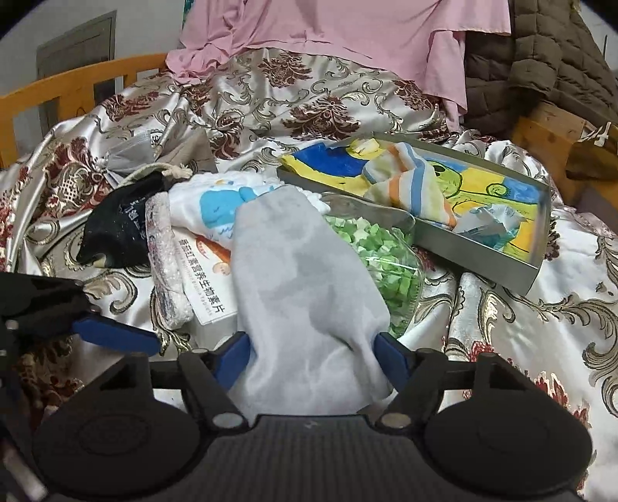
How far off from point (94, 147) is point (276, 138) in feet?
1.203

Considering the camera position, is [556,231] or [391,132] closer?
[556,231]

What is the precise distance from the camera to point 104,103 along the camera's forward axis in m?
0.389

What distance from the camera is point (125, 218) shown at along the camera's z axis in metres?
0.195

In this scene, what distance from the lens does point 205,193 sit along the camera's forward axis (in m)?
0.200

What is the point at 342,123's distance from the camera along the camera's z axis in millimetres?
562

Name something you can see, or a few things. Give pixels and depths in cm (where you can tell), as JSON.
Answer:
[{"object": "quilted brown jacket", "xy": [541, 58]}, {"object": "satin floral bedspread", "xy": [270, 96], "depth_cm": 57.9}, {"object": "pink sheet", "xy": [347, 30], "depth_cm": 75.7}]

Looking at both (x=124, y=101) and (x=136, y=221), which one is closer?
(x=136, y=221)

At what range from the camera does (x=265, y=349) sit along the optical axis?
5.26 inches

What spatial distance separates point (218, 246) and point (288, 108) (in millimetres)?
493

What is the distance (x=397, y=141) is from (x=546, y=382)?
0.460 meters

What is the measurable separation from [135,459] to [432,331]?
0.217 meters

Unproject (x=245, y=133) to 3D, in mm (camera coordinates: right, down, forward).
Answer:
(-129, -259, 498)

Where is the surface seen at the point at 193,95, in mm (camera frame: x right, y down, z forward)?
(-300, -436, 579)

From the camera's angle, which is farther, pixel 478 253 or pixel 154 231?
pixel 478 253

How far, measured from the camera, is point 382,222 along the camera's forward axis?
255mm

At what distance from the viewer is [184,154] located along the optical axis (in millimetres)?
242

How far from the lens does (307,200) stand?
0.664 ft
